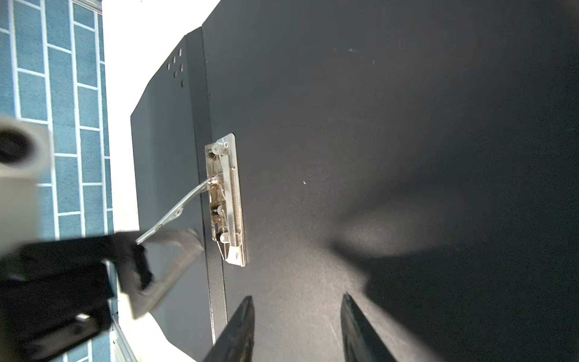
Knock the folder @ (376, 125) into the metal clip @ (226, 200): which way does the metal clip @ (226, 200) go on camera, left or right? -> Left.
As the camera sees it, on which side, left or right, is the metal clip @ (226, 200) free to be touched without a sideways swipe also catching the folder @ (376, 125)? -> Left.
